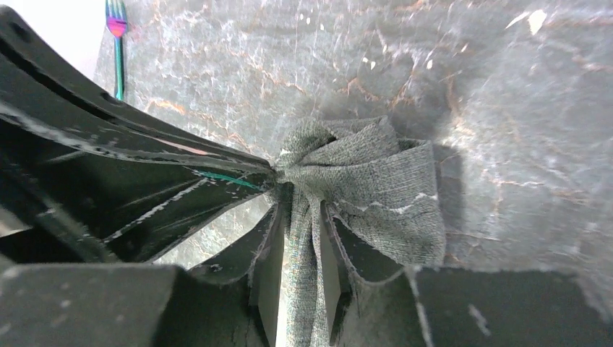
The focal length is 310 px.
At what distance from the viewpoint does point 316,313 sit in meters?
0.186

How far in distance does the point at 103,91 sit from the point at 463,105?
0.154 meters

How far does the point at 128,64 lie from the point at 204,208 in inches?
13.52

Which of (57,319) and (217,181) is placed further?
(217,181)

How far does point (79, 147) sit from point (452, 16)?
0.160 meters

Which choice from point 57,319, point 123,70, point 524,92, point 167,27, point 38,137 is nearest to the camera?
point 57,319

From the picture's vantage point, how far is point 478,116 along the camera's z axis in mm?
136

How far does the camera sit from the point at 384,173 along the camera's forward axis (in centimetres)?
13.6

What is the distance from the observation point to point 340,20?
184mm

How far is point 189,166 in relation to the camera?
0.436ft

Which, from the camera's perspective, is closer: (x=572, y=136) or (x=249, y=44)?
(x=572, y=136)

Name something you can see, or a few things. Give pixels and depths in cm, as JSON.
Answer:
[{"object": "blue-green handle", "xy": [118, 50], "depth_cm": 40.9}, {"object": "napkin", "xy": [369, 177], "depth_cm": 13.7}]

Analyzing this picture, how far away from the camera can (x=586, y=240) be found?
0.369 feet

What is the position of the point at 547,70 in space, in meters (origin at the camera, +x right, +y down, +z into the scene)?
(0.094, -0.041, 0.120)

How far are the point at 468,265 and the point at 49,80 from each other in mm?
178

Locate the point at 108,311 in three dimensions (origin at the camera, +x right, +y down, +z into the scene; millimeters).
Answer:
(-20, 14, 31)

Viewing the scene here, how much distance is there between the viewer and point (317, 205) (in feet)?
0.511

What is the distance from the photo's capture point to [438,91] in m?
0.147
